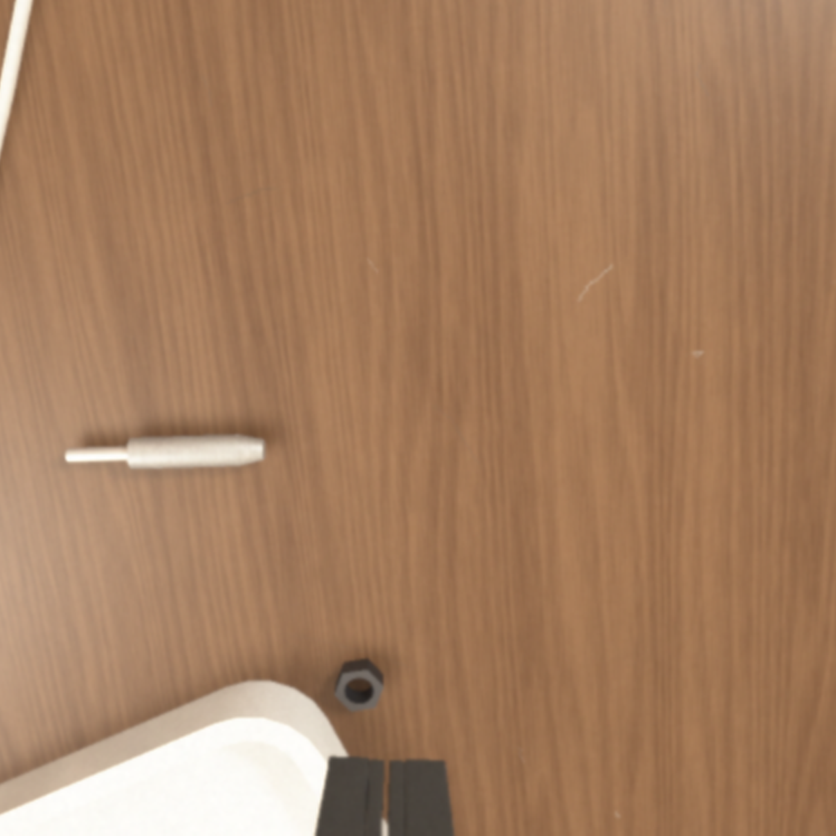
[request] How far is the plug laterally from where the fingertips are? Give it in centimeters. Roughly is fine.
[reply] left by 6 cm
[request] Should the hand be moved left or right to match up with the nut seen at <353, 695>?
[reply] left
[request] Which way is the point at <38, 294> from the fingertips, left or right, and how far? Give it in centimeters. Roughly is fine.
[reply] left by 10 cm
